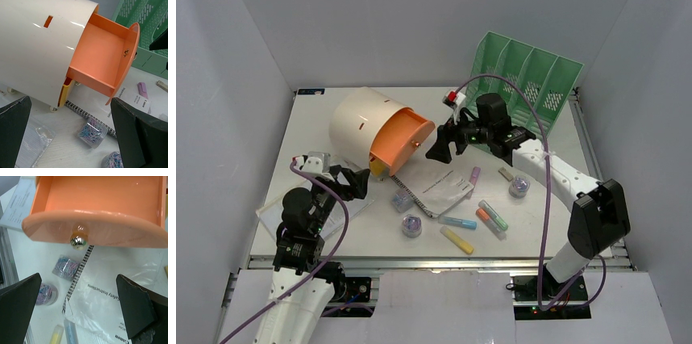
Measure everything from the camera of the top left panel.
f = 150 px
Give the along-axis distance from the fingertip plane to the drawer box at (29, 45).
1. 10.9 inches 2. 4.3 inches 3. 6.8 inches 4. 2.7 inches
2
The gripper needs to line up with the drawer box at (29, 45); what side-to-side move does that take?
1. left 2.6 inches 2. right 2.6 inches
1
